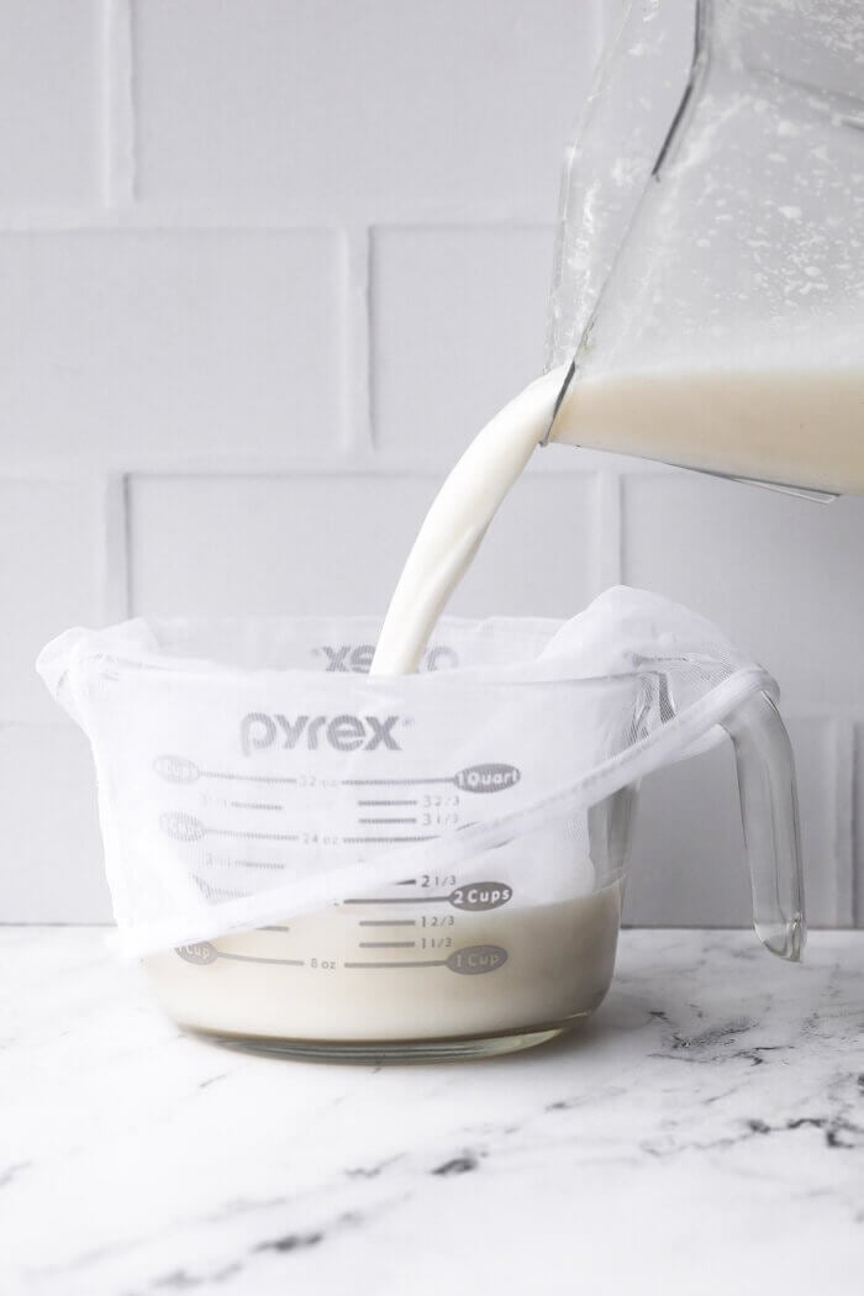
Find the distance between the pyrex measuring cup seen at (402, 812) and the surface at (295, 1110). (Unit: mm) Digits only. 91
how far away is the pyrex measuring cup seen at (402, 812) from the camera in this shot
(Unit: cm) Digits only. 62.1
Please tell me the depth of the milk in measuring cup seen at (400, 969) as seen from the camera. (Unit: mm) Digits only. 627
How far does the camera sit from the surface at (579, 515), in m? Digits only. 0.802
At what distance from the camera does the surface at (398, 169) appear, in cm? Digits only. 79.3
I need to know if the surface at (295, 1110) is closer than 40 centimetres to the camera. No
